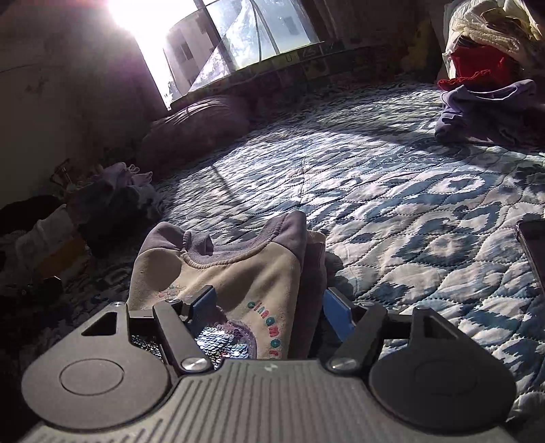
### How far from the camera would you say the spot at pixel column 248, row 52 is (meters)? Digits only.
1.457

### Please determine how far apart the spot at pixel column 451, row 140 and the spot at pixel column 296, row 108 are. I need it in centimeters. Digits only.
129.0

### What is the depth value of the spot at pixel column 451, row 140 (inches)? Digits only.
15.0

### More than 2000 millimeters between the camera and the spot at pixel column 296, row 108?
no

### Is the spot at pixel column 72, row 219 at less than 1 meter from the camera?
yes

